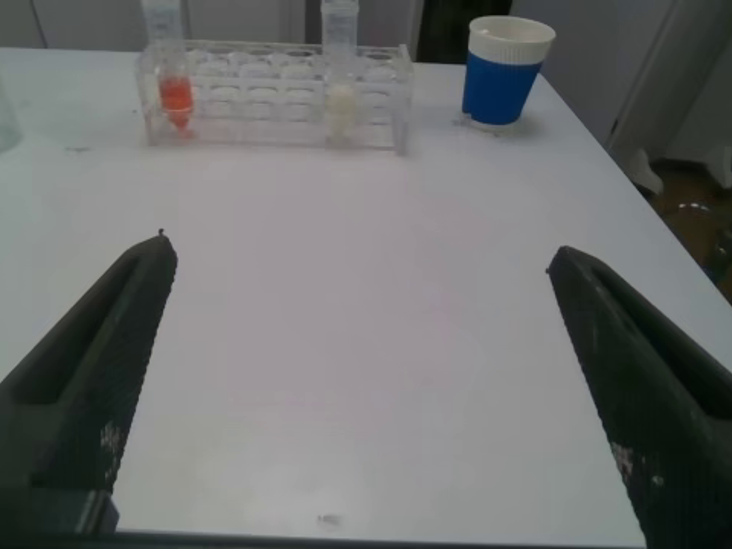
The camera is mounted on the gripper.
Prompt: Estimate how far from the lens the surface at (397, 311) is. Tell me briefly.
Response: Around 31.1 cm.

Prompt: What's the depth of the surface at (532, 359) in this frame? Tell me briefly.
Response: 29.4 cm, roughly.

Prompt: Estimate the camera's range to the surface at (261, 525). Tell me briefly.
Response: Roughly 20.8 cm from the viewpoint.

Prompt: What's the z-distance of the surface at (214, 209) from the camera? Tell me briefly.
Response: Depth: 37.5 cm.

